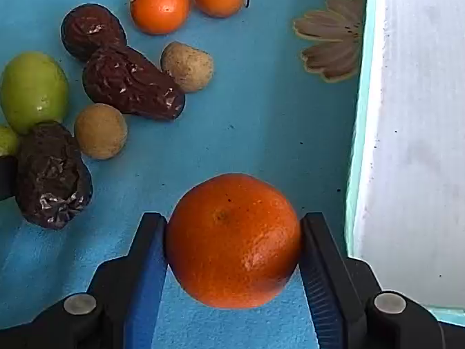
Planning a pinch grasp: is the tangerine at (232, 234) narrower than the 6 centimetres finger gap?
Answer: Yes
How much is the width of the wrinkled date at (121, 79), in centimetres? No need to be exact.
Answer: 3 centimetres
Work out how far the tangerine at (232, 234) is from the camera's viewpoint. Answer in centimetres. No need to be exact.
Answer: 10 centimetres
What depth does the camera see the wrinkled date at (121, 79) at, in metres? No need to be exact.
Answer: 0.19 metres
